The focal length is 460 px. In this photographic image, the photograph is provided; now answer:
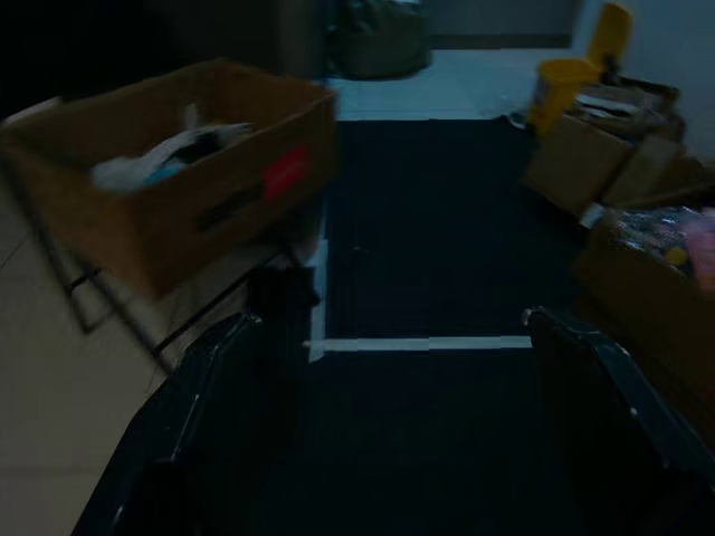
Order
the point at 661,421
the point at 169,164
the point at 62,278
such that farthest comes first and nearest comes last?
the point at 62,278
the point at 169,164
the point at 661,421

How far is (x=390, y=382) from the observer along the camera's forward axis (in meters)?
1.01

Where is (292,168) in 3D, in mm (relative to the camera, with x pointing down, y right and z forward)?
(-172, -122, 794)

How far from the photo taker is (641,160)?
4.056 feet

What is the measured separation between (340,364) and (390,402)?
147mm

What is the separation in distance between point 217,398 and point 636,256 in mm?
997

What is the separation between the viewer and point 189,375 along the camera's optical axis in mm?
79

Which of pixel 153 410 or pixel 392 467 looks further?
pixel 392 467

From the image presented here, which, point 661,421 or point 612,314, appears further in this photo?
point 612,314

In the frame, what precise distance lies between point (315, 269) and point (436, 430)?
0.56 meters

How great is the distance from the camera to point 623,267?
3.055ft

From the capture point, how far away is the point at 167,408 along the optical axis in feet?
0.24

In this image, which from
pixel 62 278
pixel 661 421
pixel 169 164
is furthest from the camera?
pixel 62 278

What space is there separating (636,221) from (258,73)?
801 millimetres

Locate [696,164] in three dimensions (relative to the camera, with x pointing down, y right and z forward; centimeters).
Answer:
(-26.4, 85.6, 117.6)

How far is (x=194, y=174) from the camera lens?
2.061 ft

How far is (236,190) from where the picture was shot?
2.312 ft

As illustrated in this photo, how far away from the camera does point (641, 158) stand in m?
1.24

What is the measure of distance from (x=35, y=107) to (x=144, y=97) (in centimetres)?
18.8

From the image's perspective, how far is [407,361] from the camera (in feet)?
3.46

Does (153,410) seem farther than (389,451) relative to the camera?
No

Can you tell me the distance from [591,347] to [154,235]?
619mm

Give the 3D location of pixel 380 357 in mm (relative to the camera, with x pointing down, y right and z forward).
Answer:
(208, 40, 1059)
